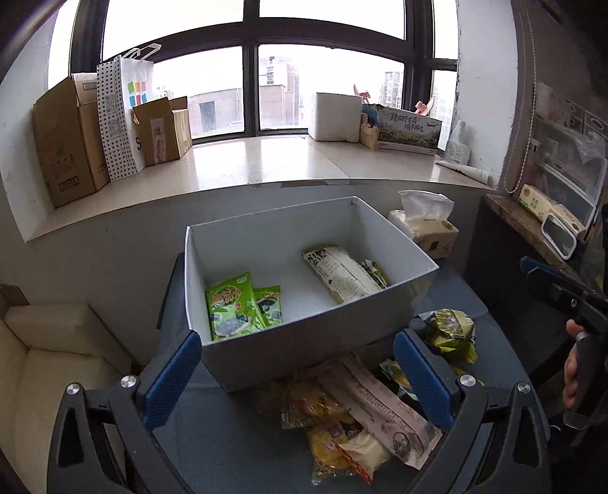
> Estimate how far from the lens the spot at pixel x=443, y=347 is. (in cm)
23.6
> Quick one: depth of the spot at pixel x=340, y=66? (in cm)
69.9
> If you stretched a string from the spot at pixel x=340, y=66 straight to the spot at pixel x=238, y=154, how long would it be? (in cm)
62.4
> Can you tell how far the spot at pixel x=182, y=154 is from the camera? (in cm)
62.6
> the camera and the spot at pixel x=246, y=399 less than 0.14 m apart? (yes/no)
No.
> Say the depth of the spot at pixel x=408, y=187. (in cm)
47.5
